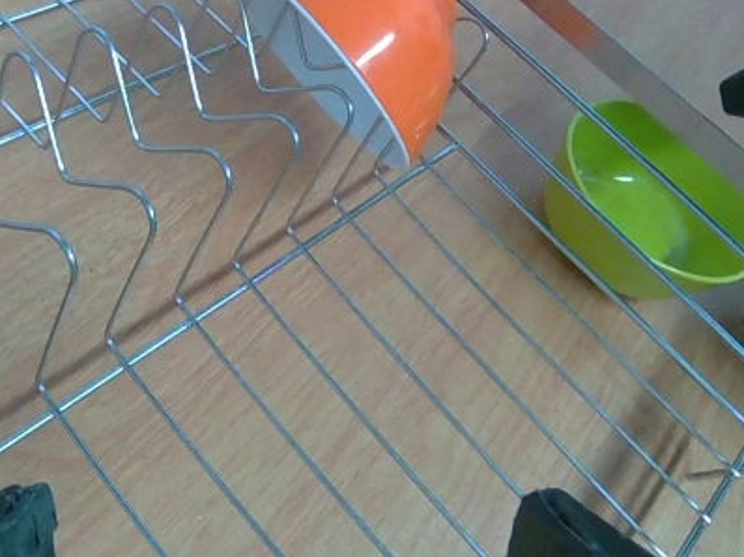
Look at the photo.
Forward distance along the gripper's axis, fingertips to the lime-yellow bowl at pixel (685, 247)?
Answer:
11.6in
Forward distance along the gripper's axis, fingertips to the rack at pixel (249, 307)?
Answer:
8.2in
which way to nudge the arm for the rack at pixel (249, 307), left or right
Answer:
Left
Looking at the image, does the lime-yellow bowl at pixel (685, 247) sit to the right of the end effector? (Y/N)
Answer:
Y
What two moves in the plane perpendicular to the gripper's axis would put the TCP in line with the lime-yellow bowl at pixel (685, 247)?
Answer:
8.5in to the right / 3.6in down
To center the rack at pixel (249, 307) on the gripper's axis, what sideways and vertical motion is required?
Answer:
0.6in to the left / 3.2in down
